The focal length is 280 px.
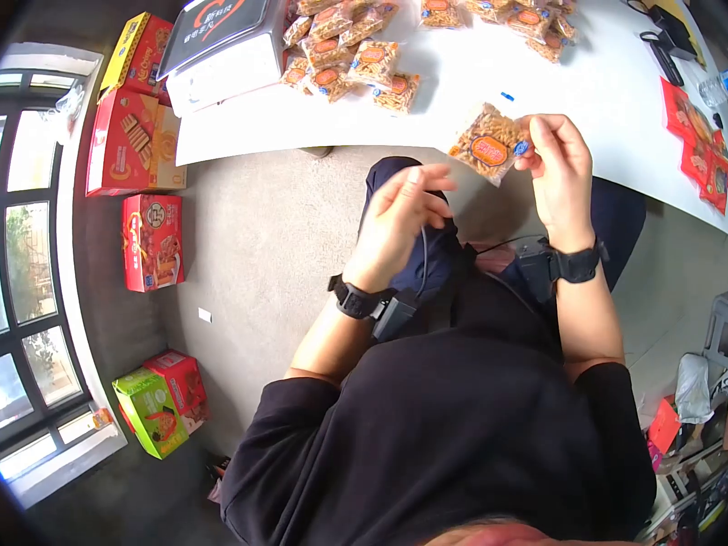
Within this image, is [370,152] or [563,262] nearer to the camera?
[563,262]

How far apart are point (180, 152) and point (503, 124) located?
69.6 cm

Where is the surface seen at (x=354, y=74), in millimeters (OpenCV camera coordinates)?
(-18, -296, 342)

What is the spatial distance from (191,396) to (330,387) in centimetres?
145.9

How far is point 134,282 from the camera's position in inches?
37.49

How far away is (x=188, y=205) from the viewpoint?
3.693ft

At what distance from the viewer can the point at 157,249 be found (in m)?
1.020

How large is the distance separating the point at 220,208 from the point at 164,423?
43.76 inches

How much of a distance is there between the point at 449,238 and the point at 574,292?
295 millimetres

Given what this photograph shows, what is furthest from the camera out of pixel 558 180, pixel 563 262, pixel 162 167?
pixel 162 167

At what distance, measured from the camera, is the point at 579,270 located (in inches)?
8.68

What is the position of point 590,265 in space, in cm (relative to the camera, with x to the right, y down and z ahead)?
(22.9, -0.6, 21.5)

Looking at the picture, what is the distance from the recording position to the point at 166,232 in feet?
3.533

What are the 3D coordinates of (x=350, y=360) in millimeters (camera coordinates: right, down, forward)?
(-18, 108, 332)

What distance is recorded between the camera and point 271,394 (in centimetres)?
28.1

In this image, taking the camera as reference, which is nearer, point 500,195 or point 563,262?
point 563,262

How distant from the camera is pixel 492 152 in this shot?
229 mm

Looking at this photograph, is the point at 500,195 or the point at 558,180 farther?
the point at 500,195

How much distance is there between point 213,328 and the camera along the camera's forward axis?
1.193m

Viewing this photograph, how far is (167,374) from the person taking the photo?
110.7cm

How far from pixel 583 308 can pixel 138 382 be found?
5.298ft

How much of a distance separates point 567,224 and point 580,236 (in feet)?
0.062

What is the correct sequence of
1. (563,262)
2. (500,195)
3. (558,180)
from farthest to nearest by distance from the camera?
(500,195) → (563,262) → (558,180)
